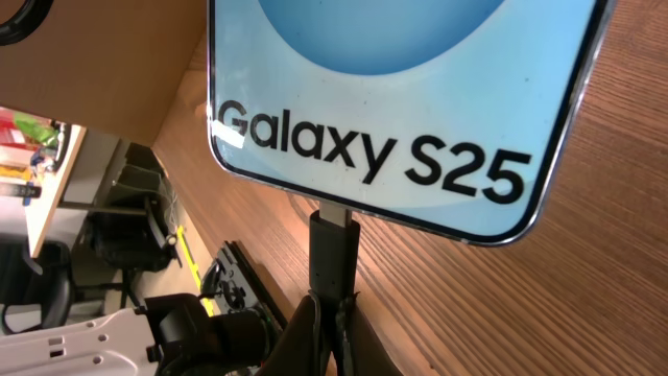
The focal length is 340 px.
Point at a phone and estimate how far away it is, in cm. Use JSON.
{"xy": [392, 103], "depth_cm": 6.0}
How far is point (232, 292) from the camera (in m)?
0.451
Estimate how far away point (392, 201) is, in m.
0.064
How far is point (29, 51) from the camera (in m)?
0.543
